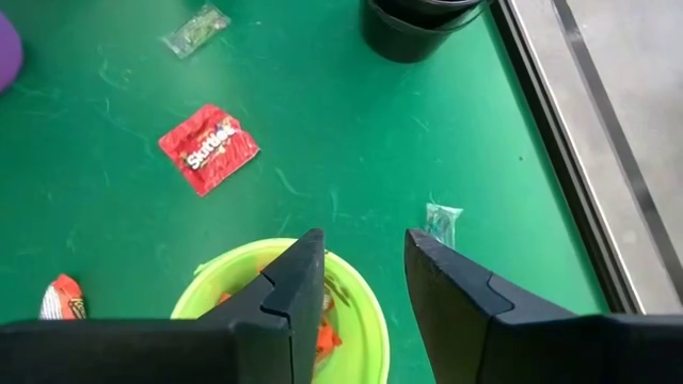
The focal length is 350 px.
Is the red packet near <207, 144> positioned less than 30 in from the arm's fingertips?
yes
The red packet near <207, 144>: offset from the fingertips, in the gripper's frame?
5.8 in to the left, 1.0 in down and 10.1 in forward
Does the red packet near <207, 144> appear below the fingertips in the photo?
no
